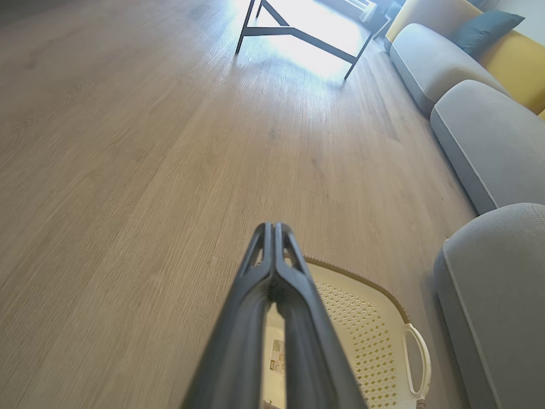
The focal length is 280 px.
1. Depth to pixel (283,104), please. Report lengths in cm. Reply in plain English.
In this image, the depth of pixel (283,104) is roughly 112.6 centimeters.
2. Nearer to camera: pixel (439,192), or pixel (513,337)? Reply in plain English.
Of pixel (439,192) and pixel (513,337), the shallower in depth is pixel (513,337).
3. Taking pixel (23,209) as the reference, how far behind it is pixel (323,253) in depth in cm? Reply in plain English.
The difference in camera distance, pixel (323,253) minus pixel (23,209), is 18.8 centimeters.
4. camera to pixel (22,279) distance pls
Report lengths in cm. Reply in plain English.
The range from the camera to pixel (22,279) is 45.3 centimeters.
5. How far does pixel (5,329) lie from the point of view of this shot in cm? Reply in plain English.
The picture puts pixel (5,329) at a depth of 40.3 centimeters.
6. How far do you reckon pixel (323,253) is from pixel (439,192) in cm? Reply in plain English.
Measured point to point, pixel (323,253) and pixel (439,192) are 75.4 centimeters apart.
